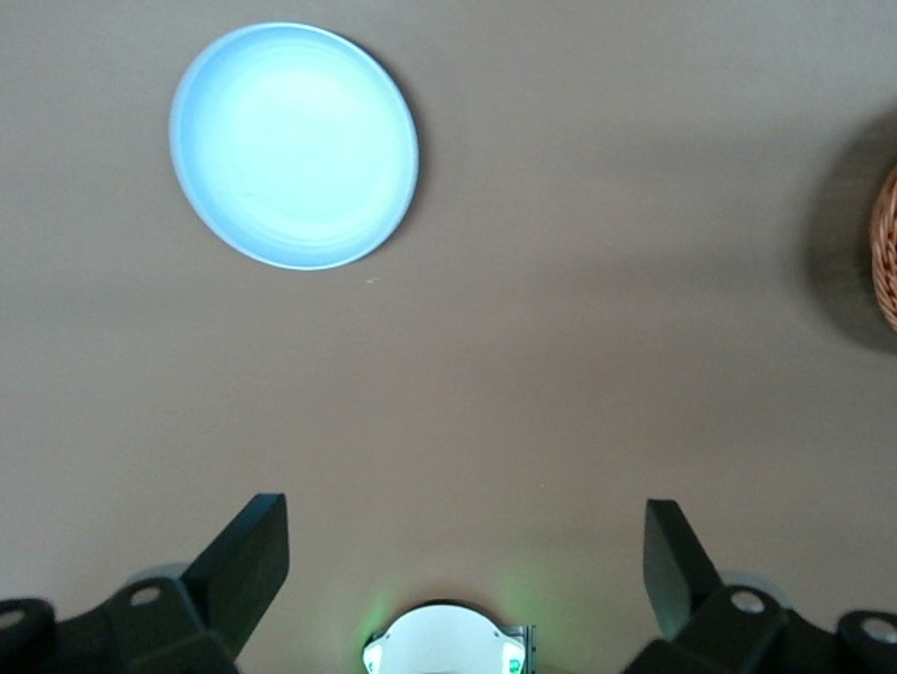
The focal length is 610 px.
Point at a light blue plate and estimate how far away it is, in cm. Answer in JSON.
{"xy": [293, 133], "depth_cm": 51.1}
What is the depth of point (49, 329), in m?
0.578
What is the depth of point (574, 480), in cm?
63.8
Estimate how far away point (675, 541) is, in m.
0.128
